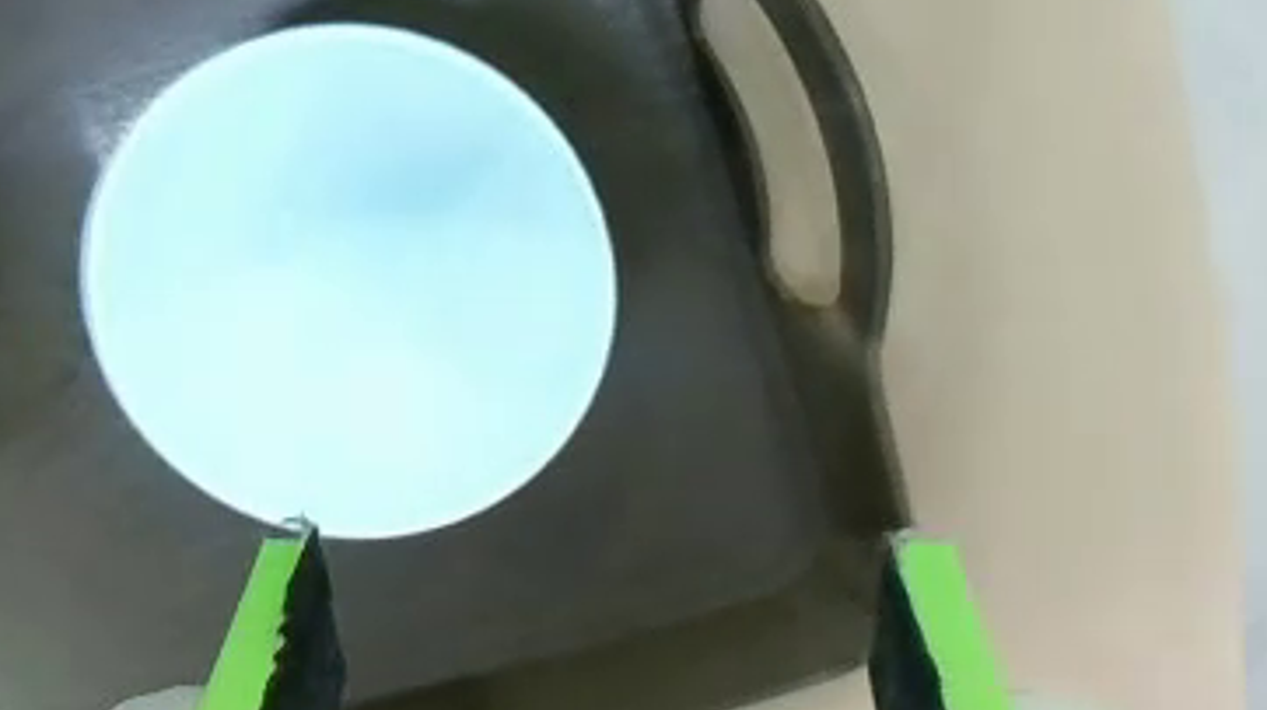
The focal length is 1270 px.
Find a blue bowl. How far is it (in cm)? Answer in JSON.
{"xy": [348, 281], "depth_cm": 27.3}
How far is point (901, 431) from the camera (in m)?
0.341
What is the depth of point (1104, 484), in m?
0.348
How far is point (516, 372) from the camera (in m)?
0.273
